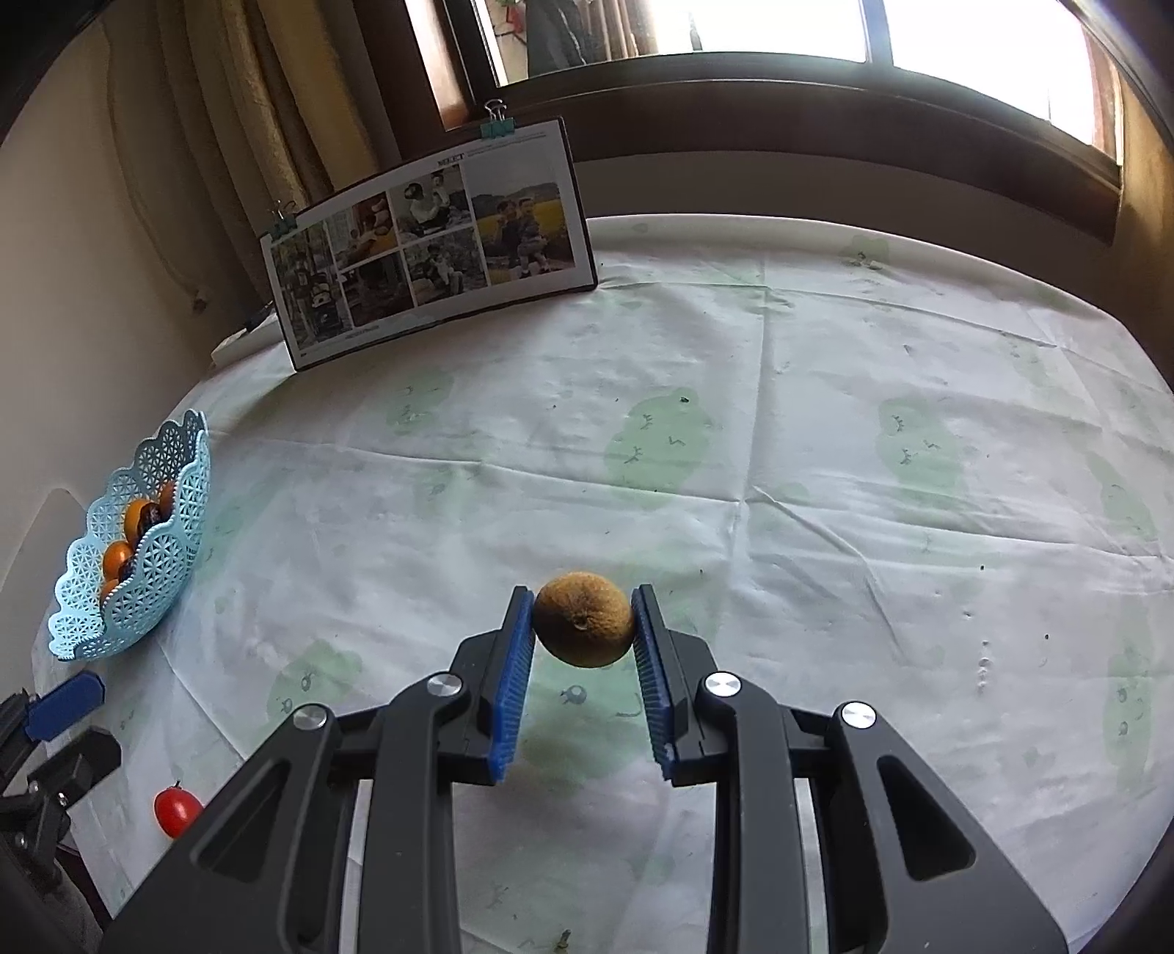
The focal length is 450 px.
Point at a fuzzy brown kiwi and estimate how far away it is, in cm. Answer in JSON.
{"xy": [584, 618], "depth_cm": 10.6}
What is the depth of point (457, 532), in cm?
18.5
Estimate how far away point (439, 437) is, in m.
0.232
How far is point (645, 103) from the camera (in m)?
0.475
